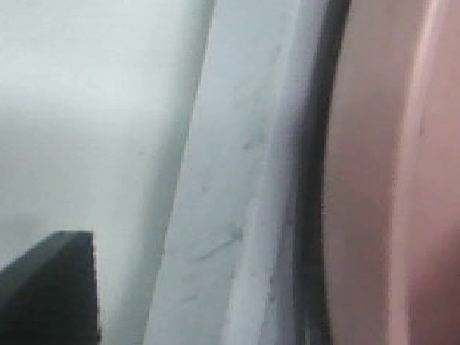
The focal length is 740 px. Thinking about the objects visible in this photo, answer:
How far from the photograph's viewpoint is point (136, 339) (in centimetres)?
18.5

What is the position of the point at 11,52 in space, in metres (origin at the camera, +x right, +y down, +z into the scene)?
(-0.045, -0.025, 0.157)

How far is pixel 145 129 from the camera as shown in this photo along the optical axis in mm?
175

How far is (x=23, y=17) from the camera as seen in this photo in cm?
15.6

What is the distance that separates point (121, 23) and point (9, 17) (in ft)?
0.08

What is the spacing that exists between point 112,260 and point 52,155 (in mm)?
29

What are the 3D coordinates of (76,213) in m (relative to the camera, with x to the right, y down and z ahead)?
(-0.034, 0.009, 0.171)

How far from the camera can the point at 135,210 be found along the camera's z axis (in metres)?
0.18

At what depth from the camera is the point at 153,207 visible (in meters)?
0.18

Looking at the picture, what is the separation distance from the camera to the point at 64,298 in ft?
0.36

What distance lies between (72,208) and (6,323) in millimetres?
77

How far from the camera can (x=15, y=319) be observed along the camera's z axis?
9.6 centimetres

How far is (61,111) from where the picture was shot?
0.16 meters

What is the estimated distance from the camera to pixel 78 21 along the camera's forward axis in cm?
16.2

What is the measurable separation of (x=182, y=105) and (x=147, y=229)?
3.0 centimetres

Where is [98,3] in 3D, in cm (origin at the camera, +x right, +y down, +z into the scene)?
(-2.9, -3.7, 16.3)

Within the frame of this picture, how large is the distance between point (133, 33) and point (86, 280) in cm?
6.9
